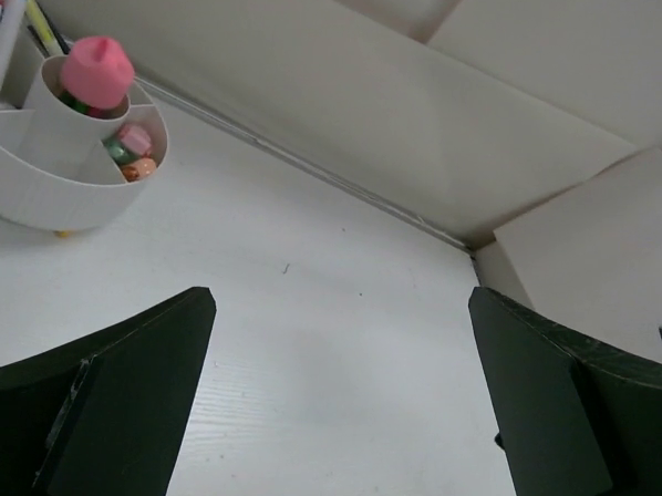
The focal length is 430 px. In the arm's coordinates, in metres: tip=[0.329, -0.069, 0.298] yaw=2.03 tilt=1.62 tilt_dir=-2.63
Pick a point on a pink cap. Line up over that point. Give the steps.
Pink cap: pixel (96, 69)
Spot straight below the gripper: (69, 476)
Error right in the image ≈ -0.121 m (measured parallel to the ground, though from here the point appears right of the landing spot)
Error up in the image ≈ 0.209 m
Image right, in the arm's axes = (cos(yaw), sin(yaw)) = (cos(2.03), sin(2.03)) = (-0.443, 0.896)
Image up, in the arm's axes = (-sin(yaw), cos(yaw)) = (-0.896, -0.443)
Move = error right × image right + error up × image up = -0.121 × (-0.443, 0.896) + 0.209 × (-0.896, -0.443) = (-0.134, -0.201) m
Goal = tip + move = (0.329, -0.069) + (-0.134, -0.201) = (0.195, -0.270) m
Distance to move = √((-0.134)² + (-0.201)²) = 0.242 m
Lined up to begin with (within 0.02 m)? 0.242 ≥ 0.02, so no
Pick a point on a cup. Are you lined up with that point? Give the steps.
Cup: pixel (45, 186)
Spot straight below the gripper: (69, 476)
Error right in the image ≈ -0.109 m
Error up in the image ≈ 0.154 m
Image right, in the arm's axes = (cos(yaw), sin(yaw)) = (cos(2.03), sin(2.03)) = (-0.443, 0.896)
Image up, in the arm's axes = (-sin(yaw), cos(yaw)) = (-0.896, -0.443)
Move = error right × image right + error up × image up = -0.109 × (-0.443, 0.896) + 0.154 × (-0.896, -0.443) = (-0.090, -0.166) m
Goal = tip + move = (0.329, -0.069) + (-0.090, -0.166) = (0.239, -0.235) m
Distance to move = √((-0.090)² + (-0.166)²) = 0.189 m
Lined up (within 0.02 m)? 0.189 ≥ 0.02, so no
